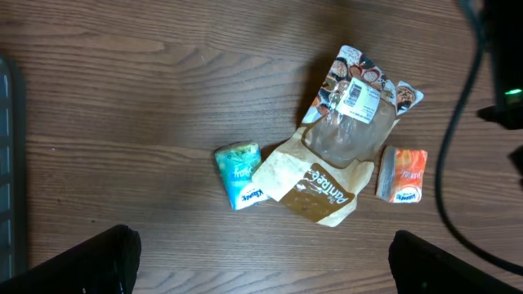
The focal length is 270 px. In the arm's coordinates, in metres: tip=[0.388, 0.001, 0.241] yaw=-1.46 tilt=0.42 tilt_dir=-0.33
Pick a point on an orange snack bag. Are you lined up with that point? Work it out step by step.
Orange snack bag: at (402, 168)
Spot straight below the gripper: (226, 163)
Gap right in the picture ≈ 0.230 m
Gap up in the picture ≈ -0.011 m
Picture right, in the arm's axes = (cos(yaw), sin(yaw)) = (cos(-1.46), sin(-1.46)) = (0.111, -0.994)
Picture up, in the arm's axes = (-sin(yaw), cos(yaw)) = (0.994, 0.111)
Move = gap right × picture right + gap up × picture up = 0.230 × (0.111, -0.994) + (-0.011) × (0.994, 0.111) = (0.015, -0.230) m
Target = tip + move = (0.388, 0.001) + (0.015, -0.230) = (0.403, -0.229) m
Length of the move = √(0.015² + (-0.230)²) = 0.230 m
Lined up (within 0.02 m)? 0.230 ≥ 0.02, so no
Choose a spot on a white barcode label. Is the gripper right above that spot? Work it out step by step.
White barcode label: at (358, 104)
Spot straight below the gripper: (226, 163)
Gap right in the picture ≈ 0.143 m
Gap up in the picture ≈ 0.068 m
Picture right, in the arm's axes = (cos(yaw), sin(yaw)) = (cos(-1.46), sin(-1.46)) = (0.111, -0.994)
Picture up, in the arm's axes = (-sin(yaw), cos(yaw)) = (0.994, 0.111)
Move = gap right × picture right + gap up × picture up = 0.143 × (0.111, -0.994) + 0.068 × (0.994, 0.111) = (0.083, -0.135) m
Target = tip + move = (0.388, 0.001) + (0.083, -0.135) = (0.471, -0.134) m
Length of the move = √(0.083² + (-0.135)²) = 0.158 m
Lined up (within 0.02 m)? 0.158 ≥ 0.02, so no
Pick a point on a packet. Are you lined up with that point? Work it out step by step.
Packet: at (313, 175)
Spot straight below the gripper: (226, 163)
Gap right in the picture ≈ 0.097 m
Gap up in the picture ≈ -0.012 m
Picture right, in the arm's axes = (cos(yaw), sin(yaw)) = (cos(-1.46), sin(-1.46)) = (0.111, -0.994)
Picture up, in the arm's axes = (-sin(yaw), cos(yaw)) = (0.994, 0.111)
Move = gap right × picture right + gap up × picture up = 0.097 × (0.111, -0.994) + (-0.012) × (0.994, 0.111) = (-0.001, -0.098) m
Target = tip + move = (0.388, 0.001) + (-0.001, -0.098) = (0.387, -0.097) m
Length of the move = √((-0.001)² + (-0.098)²) = 0.098 m
Lined up (within 0.02 m)? 0.098 ≥ 0.02, so no
